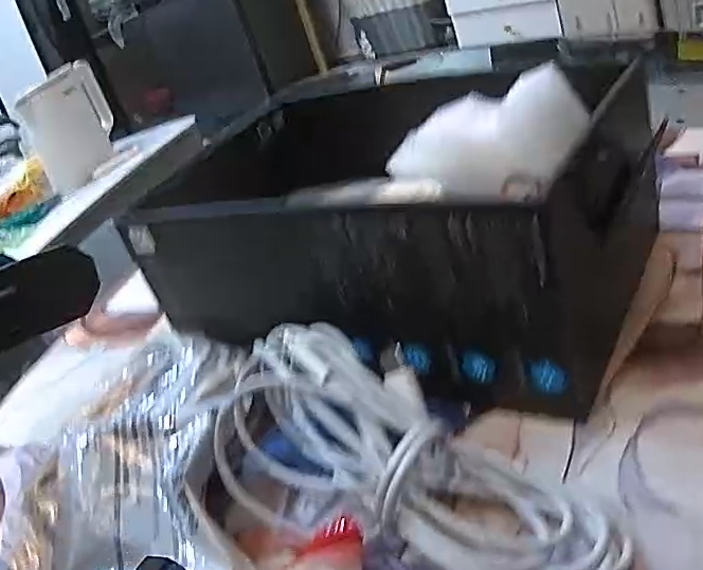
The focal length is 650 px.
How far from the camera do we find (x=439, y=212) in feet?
0.535

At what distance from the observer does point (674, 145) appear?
31.5cm

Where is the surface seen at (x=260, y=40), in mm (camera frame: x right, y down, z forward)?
(-366, -931, 2344)

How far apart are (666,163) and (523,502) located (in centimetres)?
22.3

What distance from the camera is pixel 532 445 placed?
0.586 ft

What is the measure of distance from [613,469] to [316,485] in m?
0.087

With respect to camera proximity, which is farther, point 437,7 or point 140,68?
point 140,68

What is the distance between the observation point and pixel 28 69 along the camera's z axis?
9.737 feet

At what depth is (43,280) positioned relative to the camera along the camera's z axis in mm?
148

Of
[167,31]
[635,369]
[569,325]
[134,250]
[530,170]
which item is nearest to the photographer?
[569,325]

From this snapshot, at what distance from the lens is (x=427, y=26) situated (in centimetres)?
208.7

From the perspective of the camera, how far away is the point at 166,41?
2.519 m

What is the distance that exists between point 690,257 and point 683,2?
1.771 metres

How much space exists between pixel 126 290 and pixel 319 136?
0.153m

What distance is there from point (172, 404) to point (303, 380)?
2.78 inches

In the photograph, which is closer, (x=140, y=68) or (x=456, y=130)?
(x=456, y=130)

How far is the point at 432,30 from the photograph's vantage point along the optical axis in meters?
2.087

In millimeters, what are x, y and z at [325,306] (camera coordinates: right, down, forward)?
(-8, 7, 210)

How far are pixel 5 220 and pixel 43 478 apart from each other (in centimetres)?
115.8

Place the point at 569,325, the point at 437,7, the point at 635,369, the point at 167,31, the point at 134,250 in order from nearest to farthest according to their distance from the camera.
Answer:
the point at 569,325, the point at 635,369, the point at 134,250, the point at 437,7, the point at 167,31

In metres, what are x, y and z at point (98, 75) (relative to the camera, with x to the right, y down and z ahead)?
(-1.230, -1.025, 2.855)

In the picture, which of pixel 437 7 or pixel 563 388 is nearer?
pixel 563 388

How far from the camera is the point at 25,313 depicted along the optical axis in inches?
5.62
